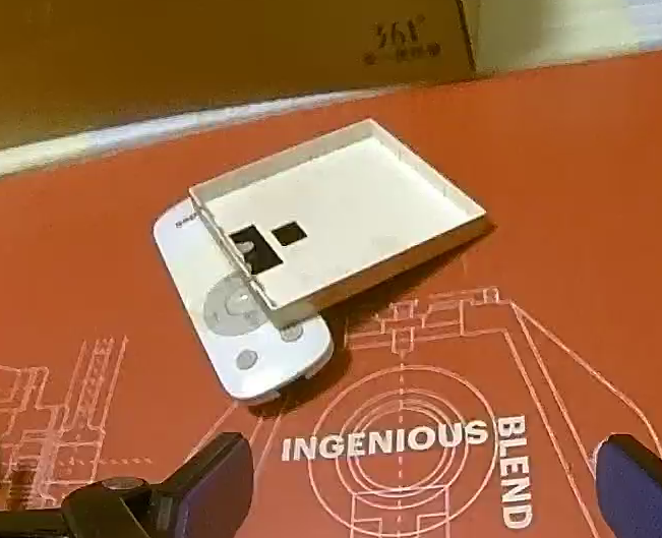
**What's the 3D distance the remote at <245, 325> to point <120, 291> in cm?**
approx. 8.4 cm

**What's the 3D distance point <503, 26> to point <522, 401> in cm?**
approx. 21.4 cm

**What's the 3D distance point <49, 110> to point <239, 259> in cm?**
approx. 19.5 cm

**What's the 3D distance point <376, 51> to point <296, 39> in cm?**
approx. 3.8 cm

